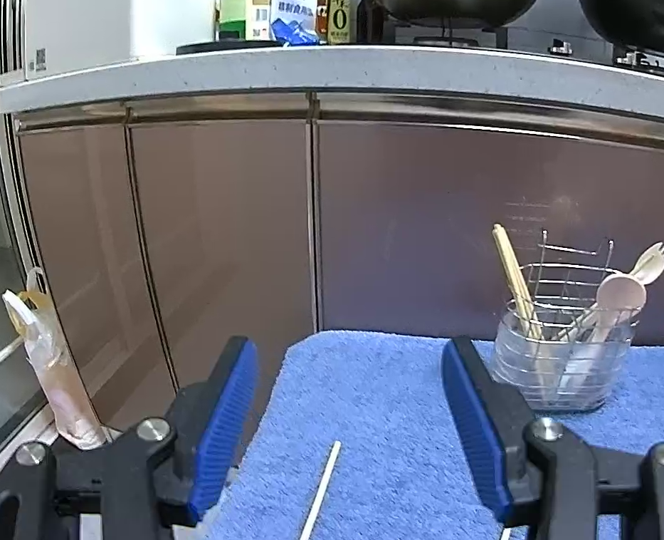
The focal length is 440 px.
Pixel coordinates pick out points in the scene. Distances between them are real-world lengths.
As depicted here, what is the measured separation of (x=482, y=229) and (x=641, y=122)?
224mm

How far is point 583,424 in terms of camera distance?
37.7cm

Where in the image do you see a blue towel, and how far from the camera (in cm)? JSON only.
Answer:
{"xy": [398, 497], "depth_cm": 33.2}

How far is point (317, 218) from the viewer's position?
50.5cm

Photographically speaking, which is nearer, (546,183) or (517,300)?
(517,300)

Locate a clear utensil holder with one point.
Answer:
(562, 359)

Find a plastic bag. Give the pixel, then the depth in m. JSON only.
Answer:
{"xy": [51, 368], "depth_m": 0.766}

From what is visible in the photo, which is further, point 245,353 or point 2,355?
point 2,355

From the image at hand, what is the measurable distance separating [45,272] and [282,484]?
1.975ft

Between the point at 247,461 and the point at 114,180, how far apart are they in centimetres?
41.3

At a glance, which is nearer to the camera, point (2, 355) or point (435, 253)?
point (435, 253)

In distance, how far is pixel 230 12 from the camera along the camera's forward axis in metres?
0.596

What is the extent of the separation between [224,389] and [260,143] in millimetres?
424

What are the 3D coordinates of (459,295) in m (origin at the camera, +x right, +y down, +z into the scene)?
(0.153, 0.032, 0.511)

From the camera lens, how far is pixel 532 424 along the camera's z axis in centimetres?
7.9

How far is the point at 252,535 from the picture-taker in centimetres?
30.0

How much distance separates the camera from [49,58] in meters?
0.490

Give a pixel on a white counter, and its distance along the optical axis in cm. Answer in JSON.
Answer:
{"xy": [356, 66], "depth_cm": 41.2}

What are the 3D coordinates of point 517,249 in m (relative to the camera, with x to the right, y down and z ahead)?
(0.211, -0.020, 0.468)

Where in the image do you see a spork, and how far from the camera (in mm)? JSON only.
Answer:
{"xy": [649, 263], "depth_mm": 334}

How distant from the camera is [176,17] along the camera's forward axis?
0.519 meters

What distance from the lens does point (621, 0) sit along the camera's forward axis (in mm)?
486
